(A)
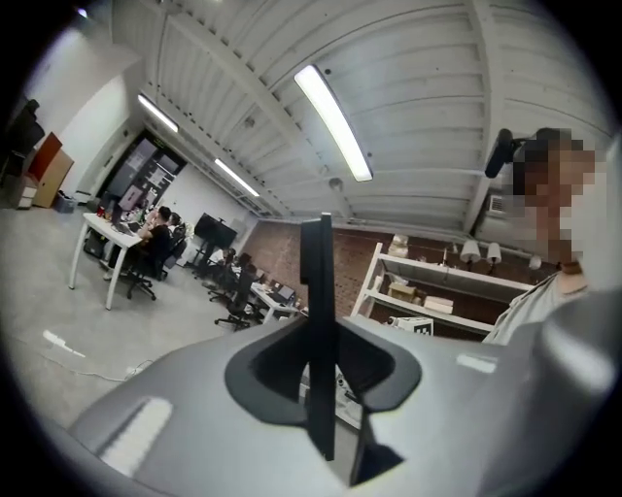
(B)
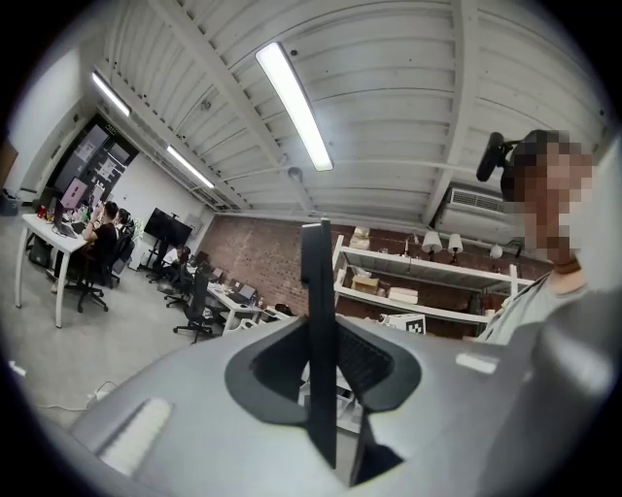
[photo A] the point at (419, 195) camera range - 1.75 m
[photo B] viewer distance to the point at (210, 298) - 2.69 m
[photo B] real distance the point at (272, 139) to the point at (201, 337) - 3.02 m
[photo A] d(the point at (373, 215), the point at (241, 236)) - 4.25 m
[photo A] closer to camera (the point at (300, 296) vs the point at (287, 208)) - the point at (300, 296)
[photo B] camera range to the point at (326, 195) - 2.50 m
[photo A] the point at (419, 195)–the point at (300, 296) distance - 2.57 m
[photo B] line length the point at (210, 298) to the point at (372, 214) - 3.73 m
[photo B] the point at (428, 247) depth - 1.33 m
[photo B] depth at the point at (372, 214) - 2.56 m
